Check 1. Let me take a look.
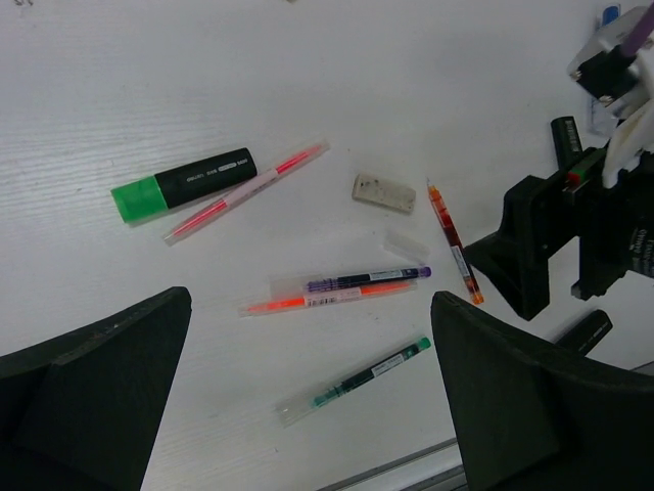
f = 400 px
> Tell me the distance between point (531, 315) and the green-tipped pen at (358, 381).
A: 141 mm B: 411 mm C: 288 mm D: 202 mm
A
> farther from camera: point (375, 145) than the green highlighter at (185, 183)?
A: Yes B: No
A
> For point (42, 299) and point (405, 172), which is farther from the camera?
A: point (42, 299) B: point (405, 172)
B
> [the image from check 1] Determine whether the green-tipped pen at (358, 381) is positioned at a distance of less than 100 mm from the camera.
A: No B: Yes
A
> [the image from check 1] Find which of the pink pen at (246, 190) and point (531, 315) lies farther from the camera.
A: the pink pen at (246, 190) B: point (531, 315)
A
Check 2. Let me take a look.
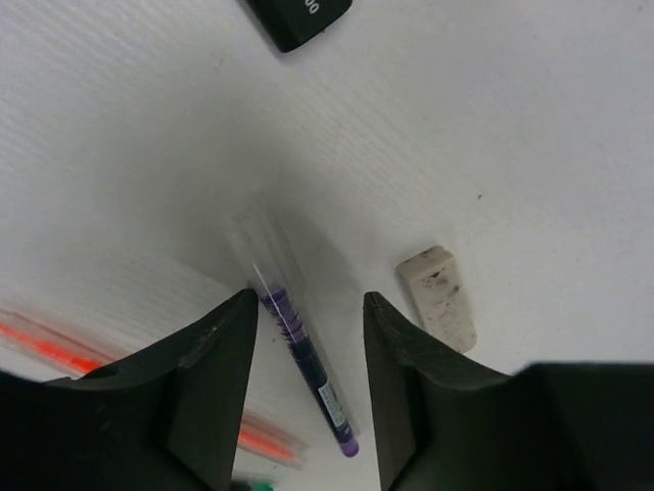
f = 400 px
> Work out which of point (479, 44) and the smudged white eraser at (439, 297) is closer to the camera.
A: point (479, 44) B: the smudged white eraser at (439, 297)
A
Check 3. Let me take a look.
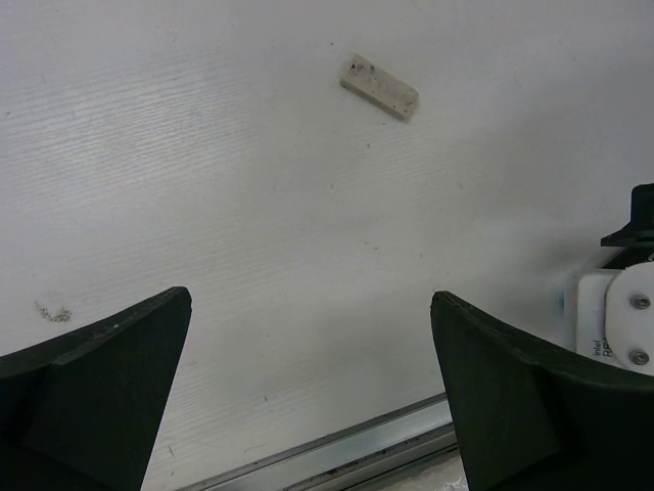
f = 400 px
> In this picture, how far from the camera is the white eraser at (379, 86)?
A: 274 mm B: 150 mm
A
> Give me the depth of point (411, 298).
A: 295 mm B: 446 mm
A
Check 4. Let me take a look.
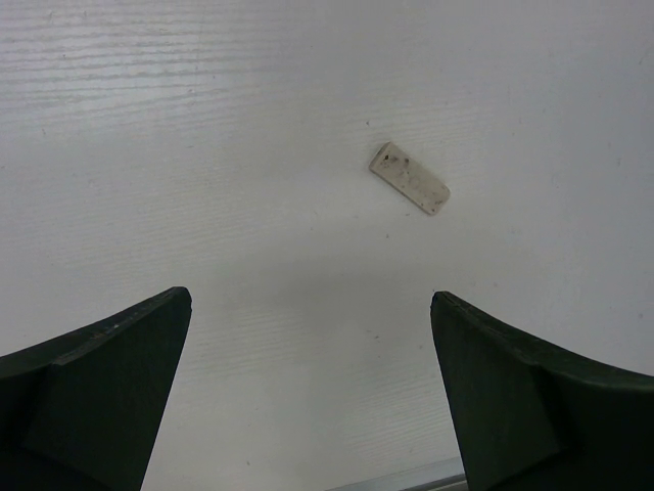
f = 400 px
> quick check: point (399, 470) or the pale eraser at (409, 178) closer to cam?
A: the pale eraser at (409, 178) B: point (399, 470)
A
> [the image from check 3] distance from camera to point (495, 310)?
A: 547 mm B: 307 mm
B
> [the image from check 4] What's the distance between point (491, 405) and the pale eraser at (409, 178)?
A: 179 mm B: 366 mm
A
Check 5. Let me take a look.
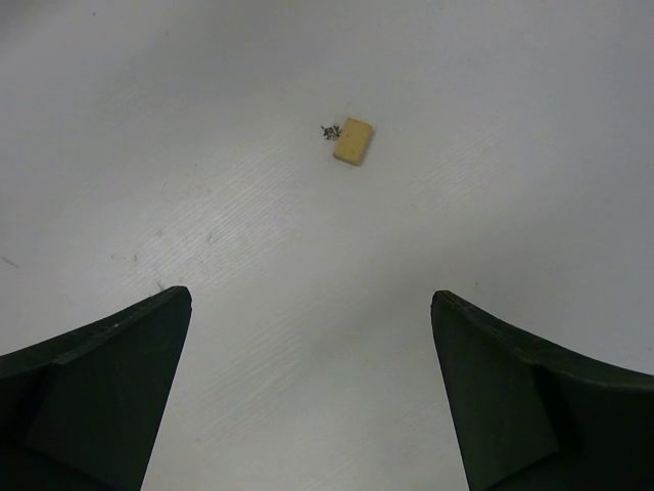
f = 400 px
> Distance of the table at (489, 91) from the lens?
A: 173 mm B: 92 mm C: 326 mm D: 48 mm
C
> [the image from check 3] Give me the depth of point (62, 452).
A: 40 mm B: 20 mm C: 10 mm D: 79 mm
D
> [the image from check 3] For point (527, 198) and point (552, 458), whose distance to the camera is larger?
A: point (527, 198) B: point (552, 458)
A
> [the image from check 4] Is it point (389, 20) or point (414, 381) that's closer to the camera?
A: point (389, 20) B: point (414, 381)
A
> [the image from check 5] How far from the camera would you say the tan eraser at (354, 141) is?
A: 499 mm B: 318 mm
B
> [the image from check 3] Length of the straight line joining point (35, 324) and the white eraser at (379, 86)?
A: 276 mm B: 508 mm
A
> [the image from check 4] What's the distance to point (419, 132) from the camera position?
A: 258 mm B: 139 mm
A
